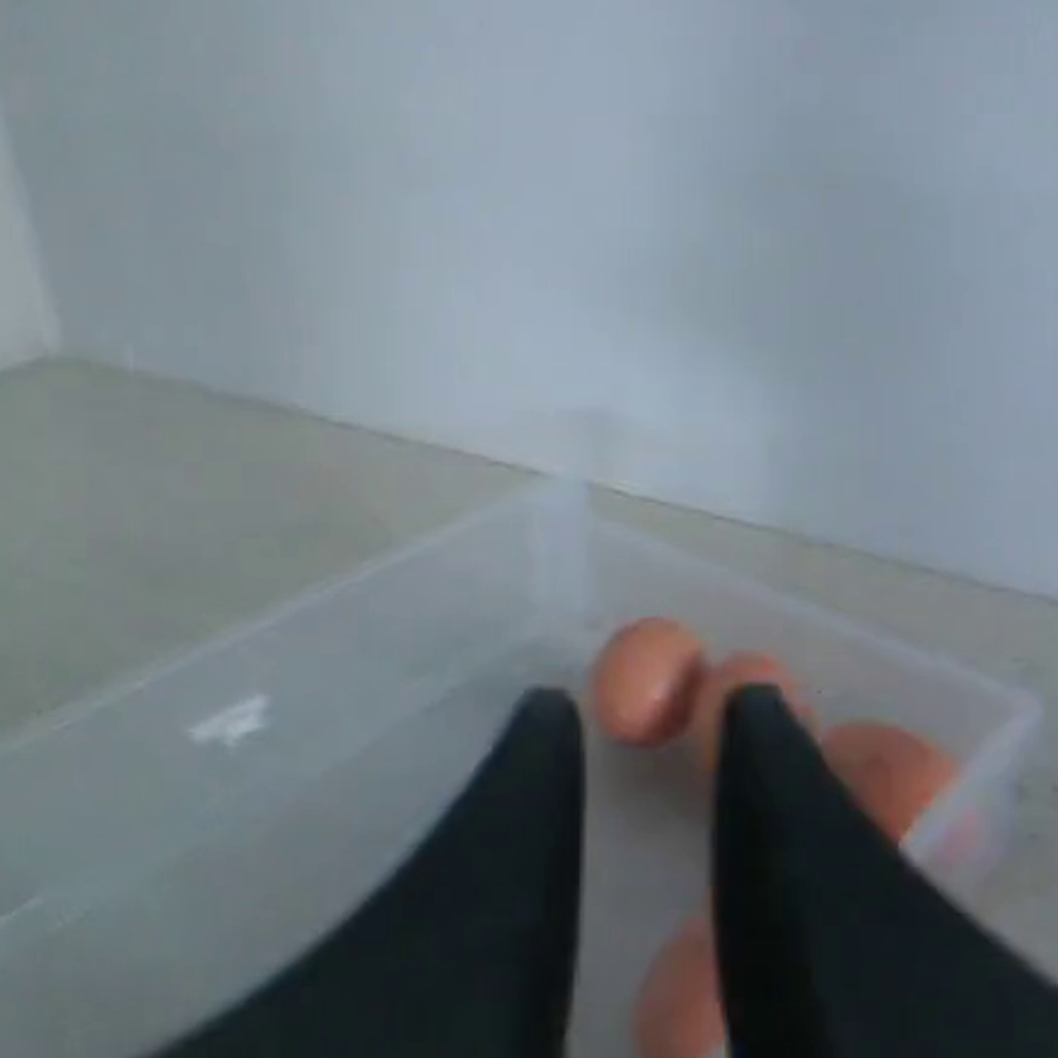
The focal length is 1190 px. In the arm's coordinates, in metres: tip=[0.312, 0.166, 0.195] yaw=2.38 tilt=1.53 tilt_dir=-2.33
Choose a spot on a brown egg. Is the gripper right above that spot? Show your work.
Brown egg: at (648, 670)
Spot straight below the gripper: below the image
Offset right in the image ≈ -0.009 m
Offset up in the image ≈ 0.283 m
Image right, in the arm's axes = (cos(yaw), sin(yaw)) = (cos(2.38), sin(2.38)) = (-0.724, 0.690)
Image up, in the arm's axes = (-sin(yaw), cos(yaw)) = (-0.690, -0.724)
Move = offset right × image right + offset up × image up = -0.009 × (-0.724, 0.690) + 0.283 × (-0.690, -0.724) = (-0.189, -0.211) m
Target = tip + move = (0.312, 0.166) + (-0.189, -0.211) = (0.123, -0.045) m
Distance to move = √((-0.189)² + (-0.211)²) = 0.283 m
Lined up (within 0.02 m)? 0.283 ≥ 0.02, so no
